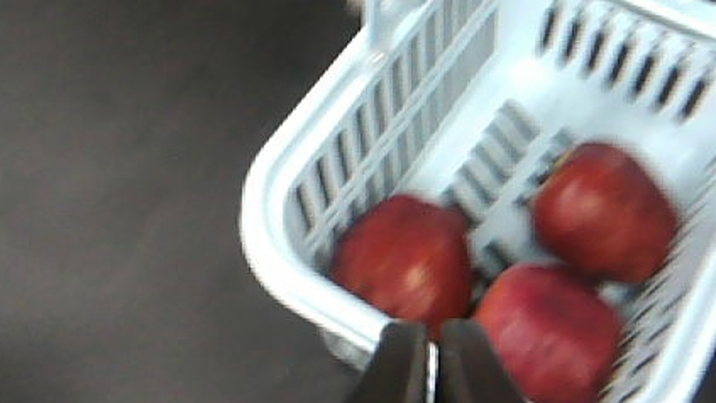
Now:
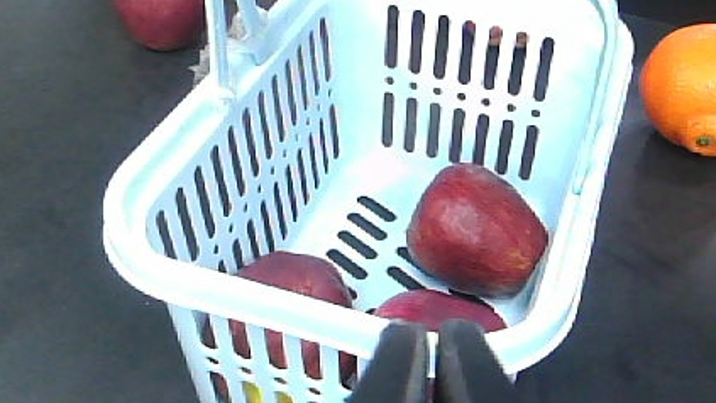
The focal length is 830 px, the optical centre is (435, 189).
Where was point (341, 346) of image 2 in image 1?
hidden
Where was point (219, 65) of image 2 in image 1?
[373, 27]
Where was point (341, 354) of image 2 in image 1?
hidden
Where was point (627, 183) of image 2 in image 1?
out of view
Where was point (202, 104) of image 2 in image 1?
[351, 67]
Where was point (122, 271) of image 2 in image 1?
[257, 266]
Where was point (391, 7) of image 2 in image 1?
out of view
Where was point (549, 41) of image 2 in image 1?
out of view
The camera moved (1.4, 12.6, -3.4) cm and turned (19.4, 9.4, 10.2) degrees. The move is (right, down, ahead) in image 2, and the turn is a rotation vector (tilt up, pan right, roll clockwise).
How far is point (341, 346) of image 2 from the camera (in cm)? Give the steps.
Same point in image 1: hidden, so can't triangulate
Estimated depth ≈ 31.0 cm
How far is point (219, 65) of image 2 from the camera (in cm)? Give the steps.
Same point in image 1: (373, 27)
Lens distortion: small
Corrected for the turn = (373, 27) rotated by (-19.4, -9.4, -10.2) degrees = (230, 336)
Disparity in y = 336 − 65 = 271 px
Pixels from centre = 336 − 189 = 147 px
Depth = (focal length × move down − pixels from centre × move ahead) ÷ disparity = (830 × 12.6 − 147 × (-3.4)) ÷ 271 = (10458 − (-499.8)) ÷ 271 = 10957.8 ÷ 271 = 40.4 cm
